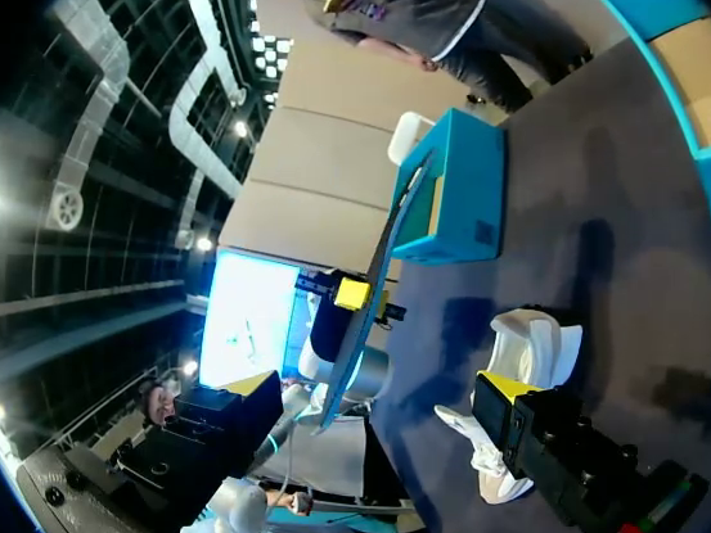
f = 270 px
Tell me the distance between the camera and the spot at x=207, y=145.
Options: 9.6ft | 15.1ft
15.1ft
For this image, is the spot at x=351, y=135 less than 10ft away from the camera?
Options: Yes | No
Yes
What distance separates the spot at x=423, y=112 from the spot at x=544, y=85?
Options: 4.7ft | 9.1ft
4.7ft
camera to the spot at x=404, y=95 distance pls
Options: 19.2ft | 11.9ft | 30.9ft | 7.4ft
7.4ft
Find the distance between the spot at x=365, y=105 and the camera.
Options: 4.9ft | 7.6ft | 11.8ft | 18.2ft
7.6ft
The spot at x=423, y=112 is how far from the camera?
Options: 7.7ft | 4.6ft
7.7ft
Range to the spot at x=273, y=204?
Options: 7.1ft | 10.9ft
7.1ft
